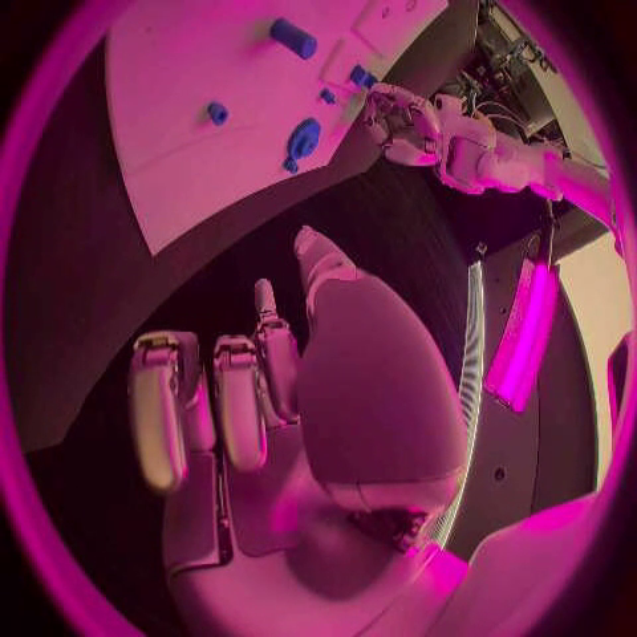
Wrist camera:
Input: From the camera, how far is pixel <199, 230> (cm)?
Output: It's about 22.0 centimeters away.
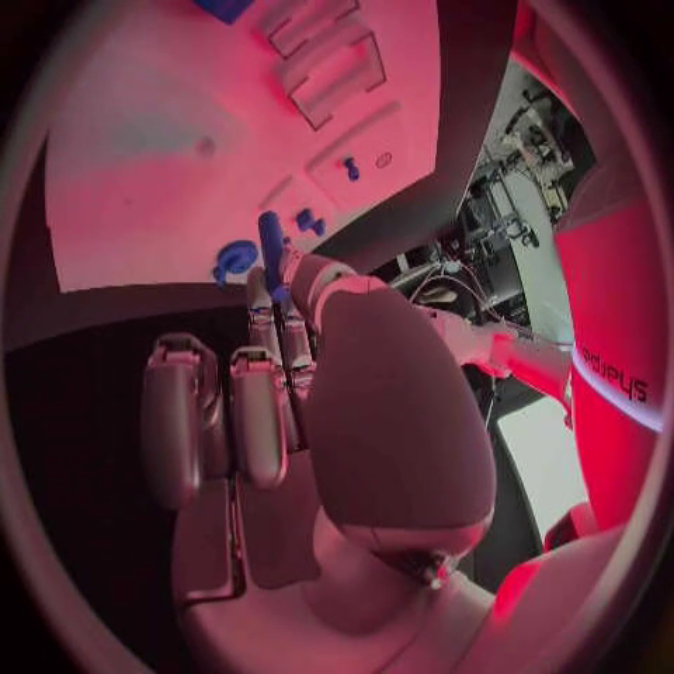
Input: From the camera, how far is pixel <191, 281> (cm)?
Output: It's about 25.4 centimeters away.
